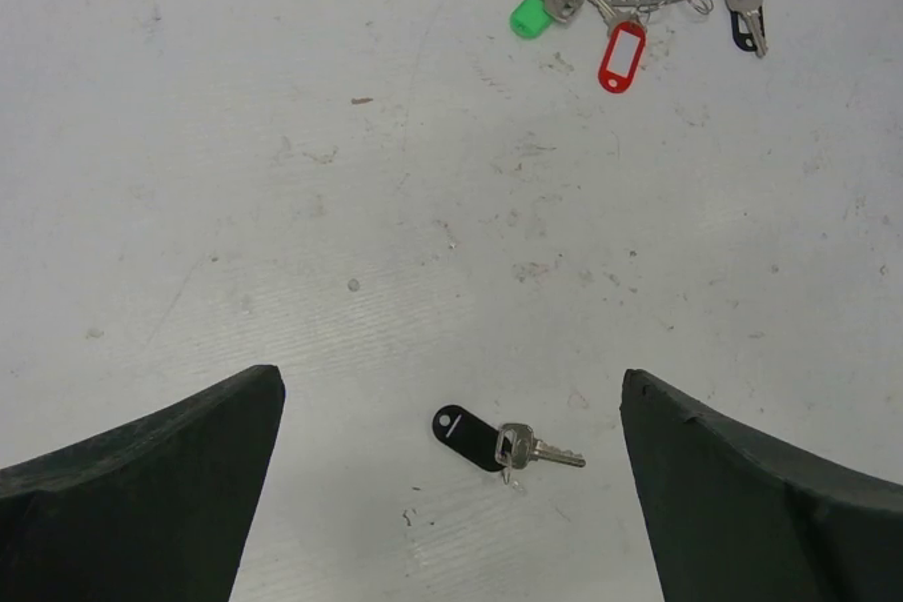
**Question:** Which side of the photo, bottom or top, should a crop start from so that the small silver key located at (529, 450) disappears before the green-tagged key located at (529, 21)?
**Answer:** Bottom.

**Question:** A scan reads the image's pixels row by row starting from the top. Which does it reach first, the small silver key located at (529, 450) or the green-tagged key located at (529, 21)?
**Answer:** The green-tagged key.

